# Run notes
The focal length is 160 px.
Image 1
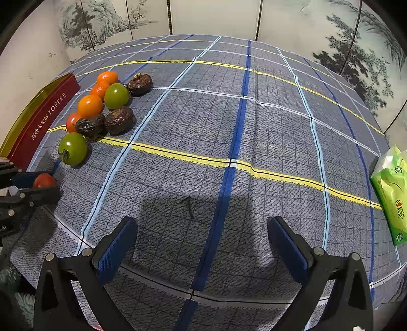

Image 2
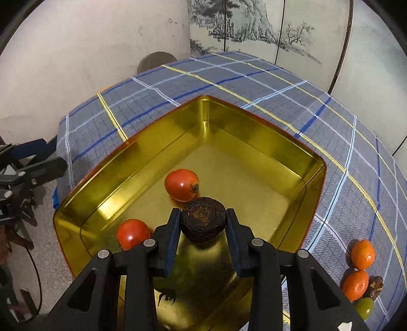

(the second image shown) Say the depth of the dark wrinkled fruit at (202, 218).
10.2 centimeters
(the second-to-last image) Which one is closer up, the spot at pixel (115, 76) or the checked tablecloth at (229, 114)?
The checked tablecloth at (229, 114)
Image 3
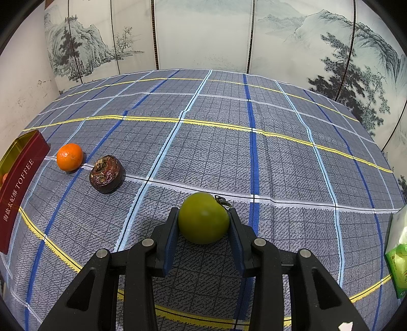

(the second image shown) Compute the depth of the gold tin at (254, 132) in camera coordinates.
17.7 centimeters
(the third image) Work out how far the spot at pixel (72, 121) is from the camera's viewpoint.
25.1 centimeters
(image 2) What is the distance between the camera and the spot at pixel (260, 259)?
6.0 centimeters
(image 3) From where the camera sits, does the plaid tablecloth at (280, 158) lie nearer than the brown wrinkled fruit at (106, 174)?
No
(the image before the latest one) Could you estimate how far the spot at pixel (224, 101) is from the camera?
17.8 centimeters
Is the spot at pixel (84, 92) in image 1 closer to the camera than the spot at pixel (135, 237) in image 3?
No
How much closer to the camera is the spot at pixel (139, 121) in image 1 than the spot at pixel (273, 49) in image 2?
57.6 centimeters
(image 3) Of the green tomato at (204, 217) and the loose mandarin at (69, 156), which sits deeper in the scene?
The loose mandarin
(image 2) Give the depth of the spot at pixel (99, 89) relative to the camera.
111.9 centimeters
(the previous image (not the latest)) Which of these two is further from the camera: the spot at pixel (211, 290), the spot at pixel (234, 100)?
The spot at pixel (234, 100)
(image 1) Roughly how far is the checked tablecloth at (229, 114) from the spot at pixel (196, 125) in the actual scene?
4.0 centimeters
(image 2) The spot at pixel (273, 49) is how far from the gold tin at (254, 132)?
106.7 centimeters
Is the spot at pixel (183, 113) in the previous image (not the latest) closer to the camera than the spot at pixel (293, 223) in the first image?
No
